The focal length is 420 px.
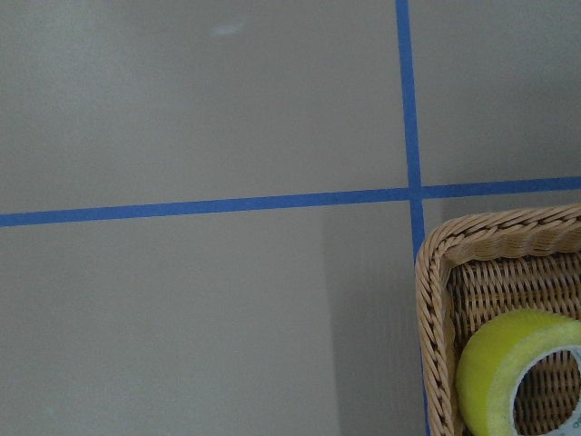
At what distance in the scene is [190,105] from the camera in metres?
0.35

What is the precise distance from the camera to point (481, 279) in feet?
1.05

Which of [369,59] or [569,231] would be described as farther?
[369,59]

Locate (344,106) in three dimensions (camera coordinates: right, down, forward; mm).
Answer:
(44, -92, 342)

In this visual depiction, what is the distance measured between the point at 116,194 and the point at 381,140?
8.70 inches

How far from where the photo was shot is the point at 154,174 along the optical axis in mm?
346

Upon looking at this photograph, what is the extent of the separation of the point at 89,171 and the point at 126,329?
13.3 cm

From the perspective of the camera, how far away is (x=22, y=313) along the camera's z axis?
0.35 metres

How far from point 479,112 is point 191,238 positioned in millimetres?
254

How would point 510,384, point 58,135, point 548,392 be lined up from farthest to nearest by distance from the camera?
point 58,135 → point 548,392 → point 510,384

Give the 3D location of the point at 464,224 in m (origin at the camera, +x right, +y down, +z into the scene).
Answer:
(0.111, 0.003, 0.269)

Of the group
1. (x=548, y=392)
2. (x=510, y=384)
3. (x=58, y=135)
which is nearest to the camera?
(x=510, y=384)

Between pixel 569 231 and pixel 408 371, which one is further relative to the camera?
pixel 408 371

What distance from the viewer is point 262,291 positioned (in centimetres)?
33.9

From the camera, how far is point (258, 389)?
337 mm

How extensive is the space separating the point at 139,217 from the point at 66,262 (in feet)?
0.23

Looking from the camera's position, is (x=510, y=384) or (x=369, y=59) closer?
(x=510, y=384)

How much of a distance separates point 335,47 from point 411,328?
23.4 centimetres

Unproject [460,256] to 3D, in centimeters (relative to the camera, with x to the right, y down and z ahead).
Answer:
(12.2, 2.6, 30.1)

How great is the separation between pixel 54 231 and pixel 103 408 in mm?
150

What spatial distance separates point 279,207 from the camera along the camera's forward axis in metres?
0.34

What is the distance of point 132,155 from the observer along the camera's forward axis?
0.35 m

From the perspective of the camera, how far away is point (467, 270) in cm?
32.1
